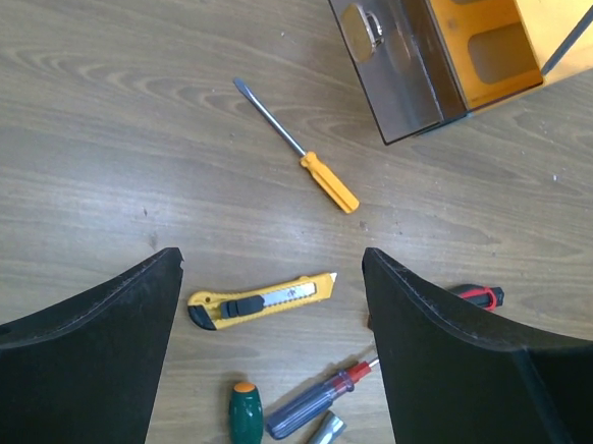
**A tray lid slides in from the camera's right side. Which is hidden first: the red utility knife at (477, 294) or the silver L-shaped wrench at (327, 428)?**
the red utility knife

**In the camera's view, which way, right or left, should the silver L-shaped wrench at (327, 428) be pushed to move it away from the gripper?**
right

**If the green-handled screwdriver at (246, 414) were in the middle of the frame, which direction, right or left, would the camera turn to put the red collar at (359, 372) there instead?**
right

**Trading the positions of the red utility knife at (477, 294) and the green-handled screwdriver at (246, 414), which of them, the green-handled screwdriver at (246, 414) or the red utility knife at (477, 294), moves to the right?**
the green-handled screwdriver

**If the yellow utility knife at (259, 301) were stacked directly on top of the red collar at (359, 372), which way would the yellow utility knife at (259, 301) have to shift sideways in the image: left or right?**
right

